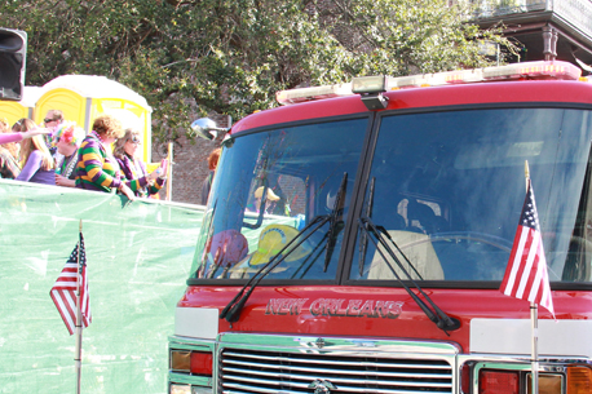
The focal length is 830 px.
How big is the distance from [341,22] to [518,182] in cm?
1760

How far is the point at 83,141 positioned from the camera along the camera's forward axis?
793cm

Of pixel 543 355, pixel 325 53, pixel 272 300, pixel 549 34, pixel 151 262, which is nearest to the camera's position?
pixel 543 355

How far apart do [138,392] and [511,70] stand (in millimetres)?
4580

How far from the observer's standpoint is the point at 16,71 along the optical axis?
342 inches

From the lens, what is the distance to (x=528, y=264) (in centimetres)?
319

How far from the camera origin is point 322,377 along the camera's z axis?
3870 millimetres

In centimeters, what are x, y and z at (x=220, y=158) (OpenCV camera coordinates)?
(-44, -23, 516)

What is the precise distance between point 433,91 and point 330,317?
125 centimetres

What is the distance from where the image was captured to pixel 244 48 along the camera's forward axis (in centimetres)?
2010

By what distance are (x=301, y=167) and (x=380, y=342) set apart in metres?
1.23

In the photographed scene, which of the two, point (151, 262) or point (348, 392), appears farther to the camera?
point (151, 262)

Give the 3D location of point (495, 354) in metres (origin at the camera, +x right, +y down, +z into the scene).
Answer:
(0.85, 0.67, 3.45)

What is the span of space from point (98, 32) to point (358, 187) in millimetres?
16280

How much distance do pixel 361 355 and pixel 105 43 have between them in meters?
18.1

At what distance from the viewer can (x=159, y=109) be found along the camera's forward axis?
19.7m

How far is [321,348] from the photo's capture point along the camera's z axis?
151 inches

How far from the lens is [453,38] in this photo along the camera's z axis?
68.9 ft

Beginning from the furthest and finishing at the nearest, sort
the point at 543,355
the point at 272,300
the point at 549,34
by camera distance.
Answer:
the point at 549,34
the point at 272,300
the point at 543,355

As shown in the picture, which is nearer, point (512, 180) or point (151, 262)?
point (512, 180)

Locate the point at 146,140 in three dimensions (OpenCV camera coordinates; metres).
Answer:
(-2.55, -0.97, 15.11)

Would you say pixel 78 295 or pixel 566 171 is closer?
pixel 566 171

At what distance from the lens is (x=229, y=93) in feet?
65.0
